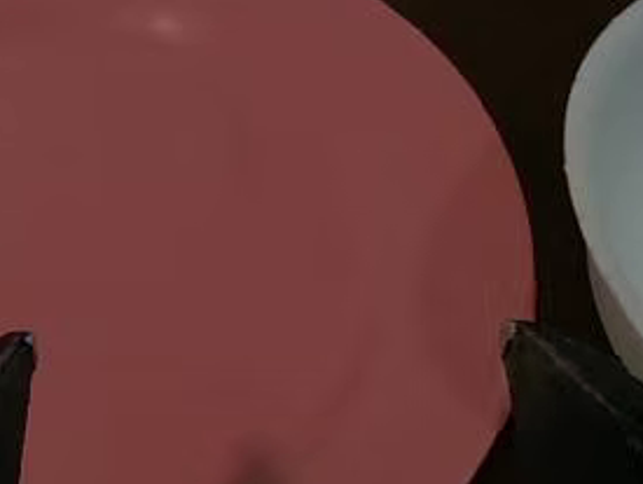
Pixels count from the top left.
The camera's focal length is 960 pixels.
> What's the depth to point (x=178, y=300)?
20.7 centimeters.
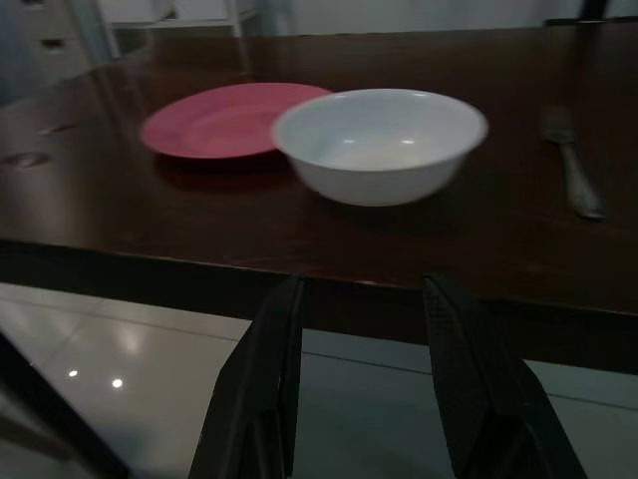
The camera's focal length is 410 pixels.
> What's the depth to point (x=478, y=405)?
7.1 centimeters.
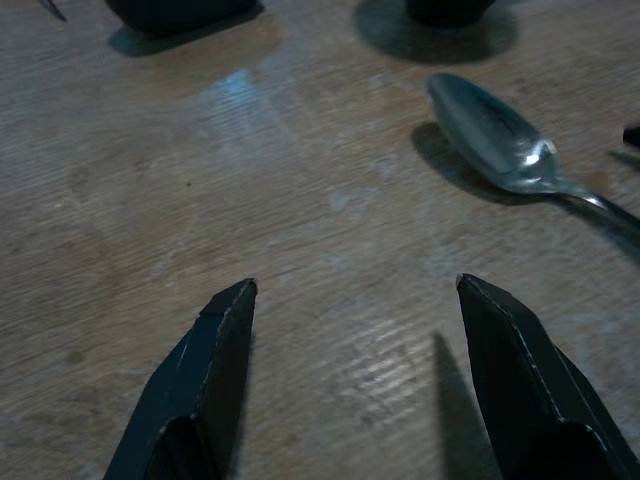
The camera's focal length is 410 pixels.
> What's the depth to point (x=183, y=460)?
6.7 centimeters.
